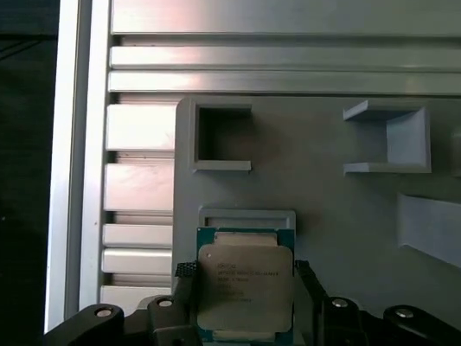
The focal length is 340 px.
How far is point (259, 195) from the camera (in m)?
0.22
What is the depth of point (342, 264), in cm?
21.2
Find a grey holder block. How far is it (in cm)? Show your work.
Position in the image: (405, 124)
Opposite edges: (386, 105), (387, 172)
Apparent span = sqrt((387 - 386)^2 + (172 - 105)^2) = 67 px
Actual span ≈ 3.5 cm
Distance = focal length * actual span / apparent span = 340 * 3.5 / 67 = 17.8 cm
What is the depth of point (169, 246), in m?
0.22
